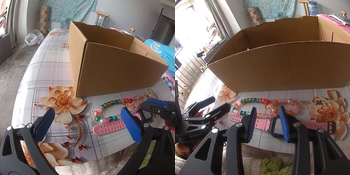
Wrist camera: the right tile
Operator: Now find how far the pink watch @ (x=278, y=127) is from the open cardboard box @ (x=288, y=67). Answer in inches. A rough figure will do. Digits only.
Robot: 4
Operator: From this vantage point, how far off is the pink watch @ (x=278, y=127) in inches? A rough figure will do. Digits only.
Robot: 5
Operator: Which one's further back, point (x=204, y=132) or the open cardboard box @ (x=288, y=67)?
Robot: open cardboard box @ (x=288, y=67)
Operator: How far is point (x=248, y=56) from where the picture was taken in inches? A rough figure will do. Digits only.
Robot: 4
Operator: Less than 7 inches from the camera: is that where point (x=255, y=112) is? Answer yes or no.
Robot: yes
